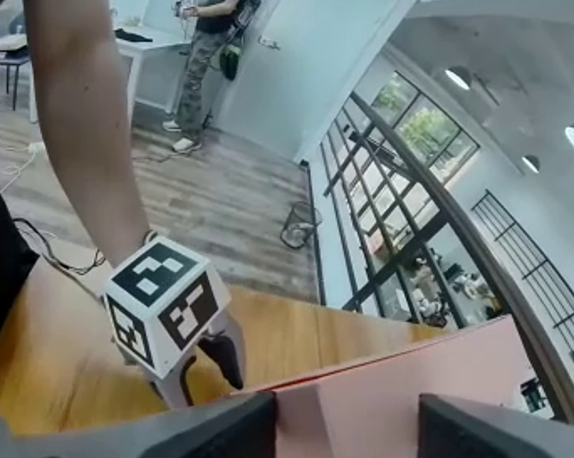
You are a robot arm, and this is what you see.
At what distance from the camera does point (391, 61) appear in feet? 15.3
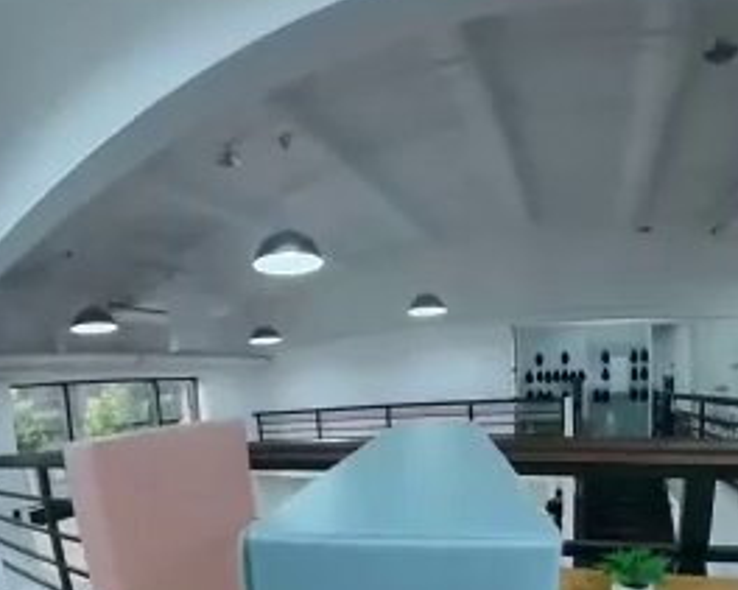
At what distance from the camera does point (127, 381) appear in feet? 20.3
